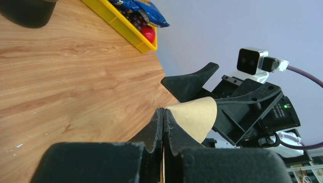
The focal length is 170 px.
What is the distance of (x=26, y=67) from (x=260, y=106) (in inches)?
15.15

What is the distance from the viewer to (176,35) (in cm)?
75.3

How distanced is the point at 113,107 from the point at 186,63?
44.8 cm

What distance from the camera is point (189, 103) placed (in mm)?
185

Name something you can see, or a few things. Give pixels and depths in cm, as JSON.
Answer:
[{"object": "filter", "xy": [196, 116], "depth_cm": 17.3}]

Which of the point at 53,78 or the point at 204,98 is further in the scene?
the point at 53,78

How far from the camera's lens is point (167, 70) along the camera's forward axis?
0.81 meters

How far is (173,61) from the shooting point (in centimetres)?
78.9

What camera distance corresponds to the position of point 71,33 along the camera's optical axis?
39.5cm

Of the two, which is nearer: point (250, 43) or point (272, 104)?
point (272, 104)

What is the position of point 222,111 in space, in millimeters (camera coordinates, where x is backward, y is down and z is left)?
(-203, 23, -71)

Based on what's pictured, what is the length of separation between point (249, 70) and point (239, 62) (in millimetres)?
23

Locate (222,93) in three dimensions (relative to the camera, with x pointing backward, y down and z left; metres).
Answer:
(-0.289, 0.001, -0.103)

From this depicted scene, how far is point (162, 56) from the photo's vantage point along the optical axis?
80.4 cm

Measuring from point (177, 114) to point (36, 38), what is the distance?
0.33 meters

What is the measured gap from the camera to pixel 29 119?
0.867 ft

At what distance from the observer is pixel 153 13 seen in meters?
0.54

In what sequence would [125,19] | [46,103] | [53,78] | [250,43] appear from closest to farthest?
1. [46,103]
2. [53,78]
3. [125,19]
4. [250,43]
